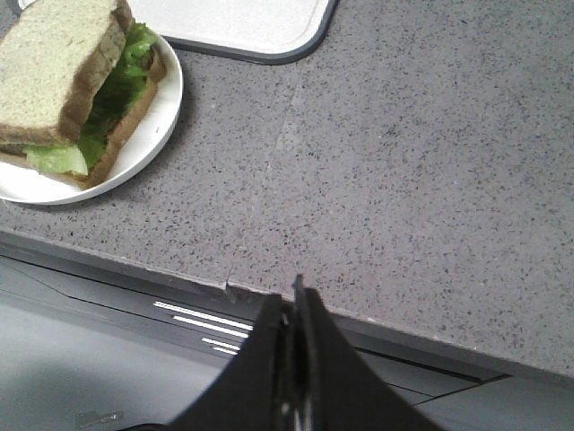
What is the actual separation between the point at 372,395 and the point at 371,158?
0.273 m

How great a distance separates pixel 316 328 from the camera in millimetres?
92

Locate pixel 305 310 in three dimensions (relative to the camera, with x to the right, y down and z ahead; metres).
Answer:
(0.005, 0.024, 0.100)

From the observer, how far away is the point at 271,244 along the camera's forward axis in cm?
30.4

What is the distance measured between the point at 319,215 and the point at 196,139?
11.7 centimetres

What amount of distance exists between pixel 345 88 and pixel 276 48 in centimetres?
7.0

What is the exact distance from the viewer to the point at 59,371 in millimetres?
1062

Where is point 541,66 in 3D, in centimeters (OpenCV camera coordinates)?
(20.5, -11.0, 35.5)

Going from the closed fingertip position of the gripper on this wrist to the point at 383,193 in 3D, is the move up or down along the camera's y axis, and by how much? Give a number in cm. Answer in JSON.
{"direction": "up", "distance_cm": 4.0}

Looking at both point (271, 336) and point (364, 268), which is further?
point (364, 268)

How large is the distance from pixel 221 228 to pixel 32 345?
1023 millimetres

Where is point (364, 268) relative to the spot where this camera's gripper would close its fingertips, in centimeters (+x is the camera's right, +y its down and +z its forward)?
(5.0, 0.9, 17.4)

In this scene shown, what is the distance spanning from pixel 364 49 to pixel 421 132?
0.096 m

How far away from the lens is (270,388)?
0.235 feet

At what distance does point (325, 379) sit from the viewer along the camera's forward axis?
74 millimetres

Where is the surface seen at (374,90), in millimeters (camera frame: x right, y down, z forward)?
(73, -93, 358)

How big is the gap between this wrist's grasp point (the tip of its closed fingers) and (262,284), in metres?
0.177

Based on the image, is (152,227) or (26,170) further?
(26,170)

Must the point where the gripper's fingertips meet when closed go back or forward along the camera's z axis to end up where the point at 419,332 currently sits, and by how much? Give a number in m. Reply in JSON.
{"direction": "forward", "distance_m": 0.153}

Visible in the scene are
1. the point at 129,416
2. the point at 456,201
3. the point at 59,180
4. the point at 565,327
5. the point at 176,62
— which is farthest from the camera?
the point at 129,416

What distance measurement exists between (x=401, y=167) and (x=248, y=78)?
14.9cm

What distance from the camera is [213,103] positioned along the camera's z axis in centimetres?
36.5

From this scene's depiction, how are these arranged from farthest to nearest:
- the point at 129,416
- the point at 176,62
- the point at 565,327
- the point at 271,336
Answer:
the point at 129,416 → the point at 176,62 → the point at 565,327 → the point at 271,336

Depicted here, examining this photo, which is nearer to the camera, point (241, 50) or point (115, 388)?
point (241, 50)

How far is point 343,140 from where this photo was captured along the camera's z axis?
33.8 centimetres

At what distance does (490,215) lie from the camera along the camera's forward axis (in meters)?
0.300

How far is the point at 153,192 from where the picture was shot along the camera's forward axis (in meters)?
0.330
